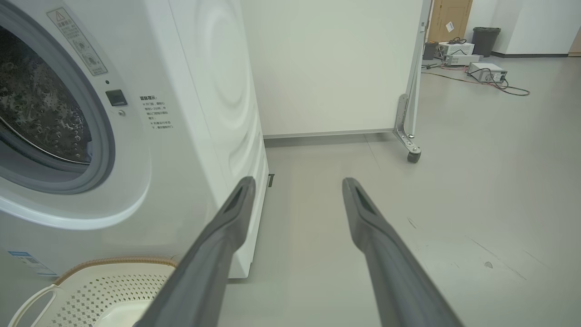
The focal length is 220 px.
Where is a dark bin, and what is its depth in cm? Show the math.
Position in the image: (484, 35)
Edge pixels: (471, 39), (495, 42)
Size in pixels = √((495 - 471)² + (42 - 39)²) = 24 px
Actual size ≈ 25.4 cm
Depth = focal length · actual size / size in pixels = 220 · 25.4 / 24 = 232.8 cm
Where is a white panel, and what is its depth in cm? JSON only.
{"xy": [335, 63], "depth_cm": 84.4}
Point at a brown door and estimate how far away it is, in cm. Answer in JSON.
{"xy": [449, 14], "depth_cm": 234.6}
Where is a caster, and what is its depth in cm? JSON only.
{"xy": [411, 156], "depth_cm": 88.6}
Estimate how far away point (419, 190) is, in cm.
76.5
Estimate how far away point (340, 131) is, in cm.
100.8
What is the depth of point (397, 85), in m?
0.891
